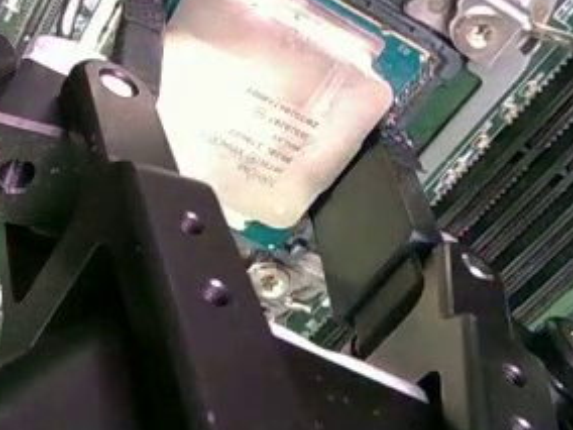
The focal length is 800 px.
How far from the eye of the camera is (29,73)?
0.110 m

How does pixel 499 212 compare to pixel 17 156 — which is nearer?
pixel 17 156

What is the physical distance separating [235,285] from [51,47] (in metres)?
0.058

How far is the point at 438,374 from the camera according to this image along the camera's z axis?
0.101 meters

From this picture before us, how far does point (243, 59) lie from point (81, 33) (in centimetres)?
3.1

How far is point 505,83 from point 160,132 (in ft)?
0.268

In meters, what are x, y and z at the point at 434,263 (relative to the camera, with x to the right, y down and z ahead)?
(0.022, 0.007, 0.124)

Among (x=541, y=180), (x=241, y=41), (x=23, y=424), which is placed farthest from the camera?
(x=541, y=180)

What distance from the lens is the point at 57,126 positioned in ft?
0.339

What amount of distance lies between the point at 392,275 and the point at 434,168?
4.5cm

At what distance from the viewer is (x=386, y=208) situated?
0.139 m

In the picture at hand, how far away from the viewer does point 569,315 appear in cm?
19.3

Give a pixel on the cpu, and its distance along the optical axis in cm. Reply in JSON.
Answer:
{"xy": [275, 105], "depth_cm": 14.9}

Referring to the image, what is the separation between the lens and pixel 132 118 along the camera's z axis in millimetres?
101

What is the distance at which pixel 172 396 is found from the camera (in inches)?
2.64

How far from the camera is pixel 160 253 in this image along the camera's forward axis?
0.253 ft

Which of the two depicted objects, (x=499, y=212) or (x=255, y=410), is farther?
(x=499, y=212)

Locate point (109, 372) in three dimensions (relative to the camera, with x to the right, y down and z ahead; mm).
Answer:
(-16, 14, 71)
